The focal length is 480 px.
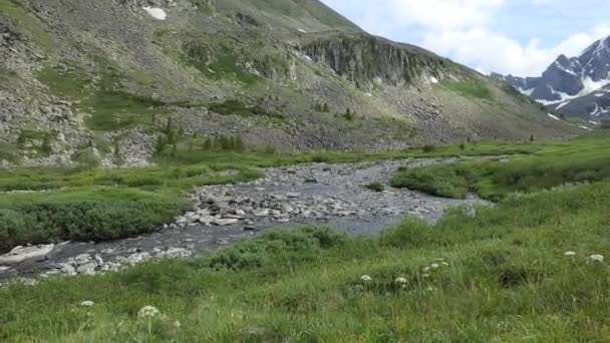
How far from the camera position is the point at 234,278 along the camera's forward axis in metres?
15.0

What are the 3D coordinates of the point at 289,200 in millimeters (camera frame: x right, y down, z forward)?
(-1192, 2192, 36812)

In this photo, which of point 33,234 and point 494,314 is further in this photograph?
point 33,234

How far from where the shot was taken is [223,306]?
920 centimetres

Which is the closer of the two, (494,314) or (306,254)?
(494,314)

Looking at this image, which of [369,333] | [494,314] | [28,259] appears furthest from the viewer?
[28,259]

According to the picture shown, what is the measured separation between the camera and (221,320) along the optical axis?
6926 mm

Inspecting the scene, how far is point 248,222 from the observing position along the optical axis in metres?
28.8

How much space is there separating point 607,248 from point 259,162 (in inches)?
2437

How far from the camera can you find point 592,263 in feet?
26.7

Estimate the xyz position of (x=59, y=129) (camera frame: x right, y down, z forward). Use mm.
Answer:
(-36040, -6117, 70562)

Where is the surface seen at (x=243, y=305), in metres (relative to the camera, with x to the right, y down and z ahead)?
(-1.19, 2.58, 9.23)

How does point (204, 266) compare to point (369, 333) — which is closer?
point (369, 333)

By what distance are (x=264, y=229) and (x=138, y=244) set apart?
21.8 ft

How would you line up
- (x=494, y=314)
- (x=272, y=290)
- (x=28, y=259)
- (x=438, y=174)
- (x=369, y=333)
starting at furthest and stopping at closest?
(x=438, y=174), (x=28, y=259), (x=272, y=290), (x=494, y=314), (x=369, y=333)

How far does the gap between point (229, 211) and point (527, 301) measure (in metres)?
26.1

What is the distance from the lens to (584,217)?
648 inches

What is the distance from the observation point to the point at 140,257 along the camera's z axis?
2136cm

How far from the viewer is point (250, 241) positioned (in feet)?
63.7

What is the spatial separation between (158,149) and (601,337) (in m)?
72.4

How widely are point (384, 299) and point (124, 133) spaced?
2914 inches

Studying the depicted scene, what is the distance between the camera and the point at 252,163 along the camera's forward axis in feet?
229

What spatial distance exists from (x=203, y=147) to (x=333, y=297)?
240 ft
